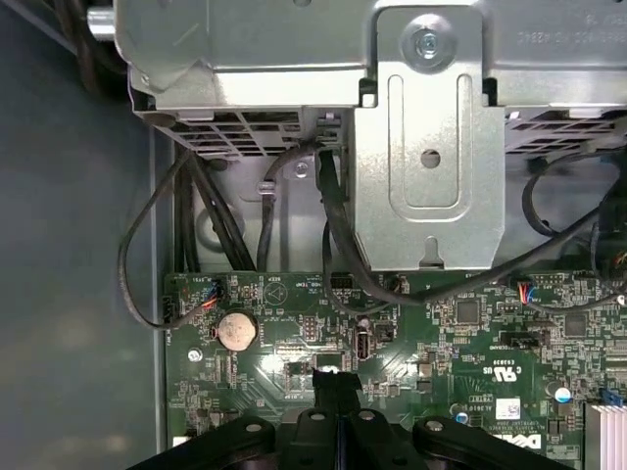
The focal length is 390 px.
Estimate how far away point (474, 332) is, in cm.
21.0
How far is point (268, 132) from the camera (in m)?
0.163
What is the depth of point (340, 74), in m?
0.126
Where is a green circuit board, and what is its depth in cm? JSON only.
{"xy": [473, 357], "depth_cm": 21.0}
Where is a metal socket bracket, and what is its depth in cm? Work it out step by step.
Pixel: (427, 162)
Opposite edges: (355, 138), (503, 138)
Size in the image = 503 - 355 = 148 px
True size ≈ 4.8 cm
Distance from the camera = focal length × true size / size in the image = 390 × 4.8 / 148 = 12.6 cm
